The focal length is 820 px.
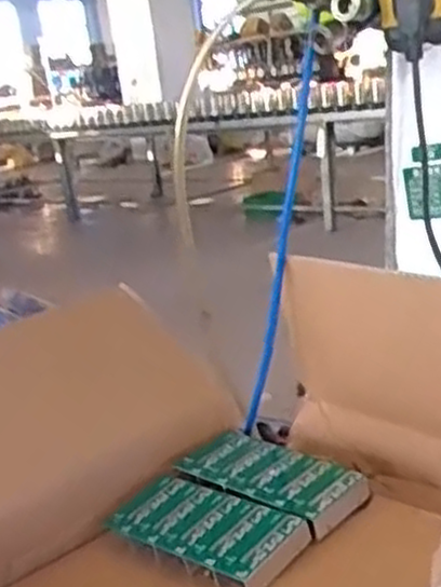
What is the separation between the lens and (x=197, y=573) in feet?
2.109

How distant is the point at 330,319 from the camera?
32.99 inches

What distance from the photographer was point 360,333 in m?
0.843

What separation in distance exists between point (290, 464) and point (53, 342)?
0.847 ft

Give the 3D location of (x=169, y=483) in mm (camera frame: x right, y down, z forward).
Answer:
(-47, 176, 745)

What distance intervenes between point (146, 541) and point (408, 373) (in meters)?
0.341

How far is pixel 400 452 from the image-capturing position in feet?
2.882

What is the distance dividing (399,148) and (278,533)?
42.7 cm

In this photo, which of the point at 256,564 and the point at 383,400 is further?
the point at 383,400

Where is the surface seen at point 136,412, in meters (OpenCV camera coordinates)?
(-0.084, 0.120, 0.817)

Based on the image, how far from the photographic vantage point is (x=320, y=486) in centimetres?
70.1

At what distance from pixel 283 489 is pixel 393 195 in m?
0.354

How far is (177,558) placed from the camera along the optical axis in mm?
651

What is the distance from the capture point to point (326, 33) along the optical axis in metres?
0.702

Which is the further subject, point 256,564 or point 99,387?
point 99,387

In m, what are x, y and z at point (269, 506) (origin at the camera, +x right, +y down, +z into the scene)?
(0.042, 0.180, 0.680)

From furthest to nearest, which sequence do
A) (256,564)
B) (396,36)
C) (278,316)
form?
(278,316) → (396,36) → (256,564)

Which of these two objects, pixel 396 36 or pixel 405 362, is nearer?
pixel 396 36

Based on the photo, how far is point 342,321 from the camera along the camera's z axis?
84.0 centimetres

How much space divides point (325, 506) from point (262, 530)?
6.4 centimetres

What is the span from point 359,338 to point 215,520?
0.267m

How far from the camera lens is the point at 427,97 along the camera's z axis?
0.841 meters

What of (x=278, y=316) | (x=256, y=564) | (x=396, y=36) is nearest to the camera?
(x=256, y=564)
